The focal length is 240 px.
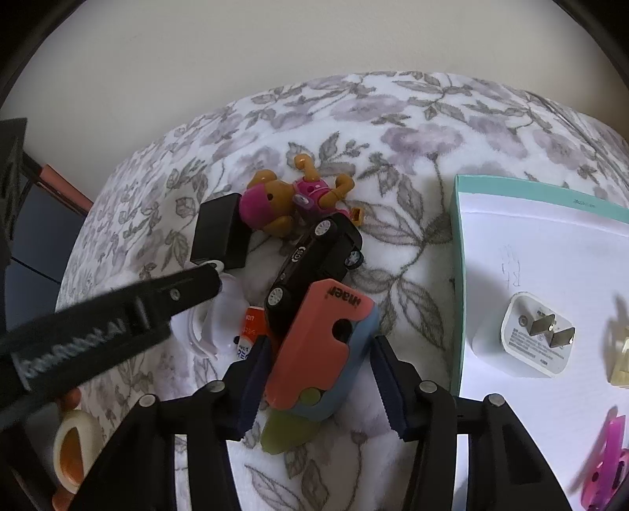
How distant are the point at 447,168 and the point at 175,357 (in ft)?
0.87

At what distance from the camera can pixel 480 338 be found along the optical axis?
10.4 cm

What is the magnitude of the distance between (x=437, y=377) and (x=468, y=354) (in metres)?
0.02

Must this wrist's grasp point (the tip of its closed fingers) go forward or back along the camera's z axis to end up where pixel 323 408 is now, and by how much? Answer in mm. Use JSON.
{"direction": "back", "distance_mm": 20}

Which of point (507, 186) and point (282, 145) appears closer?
point (507, 186)

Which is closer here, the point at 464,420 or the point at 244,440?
the point at 464,420

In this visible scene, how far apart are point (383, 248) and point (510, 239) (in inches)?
3.46

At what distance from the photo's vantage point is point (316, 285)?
0.12 meters

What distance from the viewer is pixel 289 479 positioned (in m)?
0.11

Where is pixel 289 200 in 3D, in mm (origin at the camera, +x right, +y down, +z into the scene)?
(-19, -51, 155)

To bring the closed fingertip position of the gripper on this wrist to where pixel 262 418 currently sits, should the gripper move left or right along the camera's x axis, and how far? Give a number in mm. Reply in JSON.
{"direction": "left", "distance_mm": 37}

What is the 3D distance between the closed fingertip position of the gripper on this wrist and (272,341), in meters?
0.03

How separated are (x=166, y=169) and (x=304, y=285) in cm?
34.8

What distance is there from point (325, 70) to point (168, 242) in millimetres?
312

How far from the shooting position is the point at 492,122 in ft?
0.50

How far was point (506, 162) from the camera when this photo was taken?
0.445ft

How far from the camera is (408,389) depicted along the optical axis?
7.5 cm

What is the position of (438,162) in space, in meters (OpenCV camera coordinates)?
(0.092, -0.088, 0.155)

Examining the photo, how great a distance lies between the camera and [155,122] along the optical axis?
388 millimetres

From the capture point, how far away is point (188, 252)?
0.21 meters

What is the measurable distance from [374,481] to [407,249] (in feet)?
0.47

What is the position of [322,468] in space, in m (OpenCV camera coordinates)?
(0.002, 0.113, 0.110)

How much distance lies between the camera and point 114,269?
260 mm

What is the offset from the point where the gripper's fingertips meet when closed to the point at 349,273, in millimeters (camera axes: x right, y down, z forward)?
(18, -38, 19)

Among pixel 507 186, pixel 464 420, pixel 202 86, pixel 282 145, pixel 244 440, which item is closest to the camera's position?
pixel 464 420

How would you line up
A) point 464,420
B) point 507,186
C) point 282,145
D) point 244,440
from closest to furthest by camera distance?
1. point 464,420
2. point 507,186
3. point 244,440
4. point 282,145

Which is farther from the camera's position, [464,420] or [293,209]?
[293,209]
